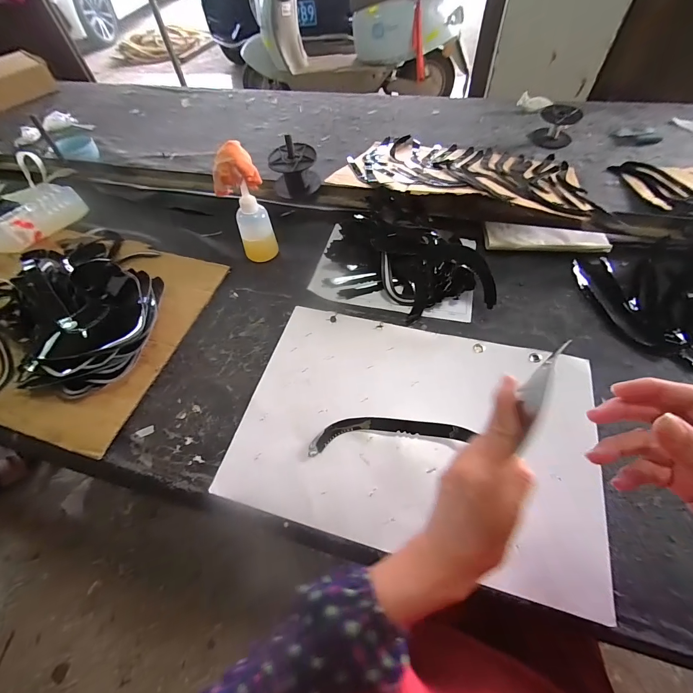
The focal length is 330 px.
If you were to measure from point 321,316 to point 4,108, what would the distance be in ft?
5.68

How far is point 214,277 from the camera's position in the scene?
2.114ft

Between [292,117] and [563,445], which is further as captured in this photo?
[292,117]

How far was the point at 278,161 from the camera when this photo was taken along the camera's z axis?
0.64 metres

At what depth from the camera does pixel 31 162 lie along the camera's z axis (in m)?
0.86

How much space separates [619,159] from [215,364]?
107.5cm

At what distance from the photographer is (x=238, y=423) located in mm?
479

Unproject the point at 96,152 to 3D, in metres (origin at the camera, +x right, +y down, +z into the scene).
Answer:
(-0.708, -0.549, 0.939)

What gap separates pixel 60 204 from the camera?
761mm

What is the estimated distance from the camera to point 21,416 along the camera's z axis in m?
0.51

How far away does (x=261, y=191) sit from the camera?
2.379 ft

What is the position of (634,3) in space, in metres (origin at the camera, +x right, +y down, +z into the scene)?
(1.322, -1.576, 1.524)

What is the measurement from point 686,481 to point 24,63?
2.18m

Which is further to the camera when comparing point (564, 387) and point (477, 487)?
point (564, 387)

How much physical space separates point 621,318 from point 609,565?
375 mm

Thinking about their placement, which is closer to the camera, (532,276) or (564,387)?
(564,387)

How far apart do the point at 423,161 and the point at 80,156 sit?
3.007 ft

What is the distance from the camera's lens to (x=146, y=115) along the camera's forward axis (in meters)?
1.17

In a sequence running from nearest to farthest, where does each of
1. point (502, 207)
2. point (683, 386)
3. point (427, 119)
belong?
1. point (683, 386)
2. point (502, 207)
3. point (427, 119)

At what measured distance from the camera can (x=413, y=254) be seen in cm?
56.9

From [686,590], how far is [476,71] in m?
2.60

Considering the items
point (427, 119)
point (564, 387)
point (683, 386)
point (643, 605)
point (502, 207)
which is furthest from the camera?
point (427, 119)

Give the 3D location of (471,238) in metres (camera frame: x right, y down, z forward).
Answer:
(0.250, -0.216, 0.663)
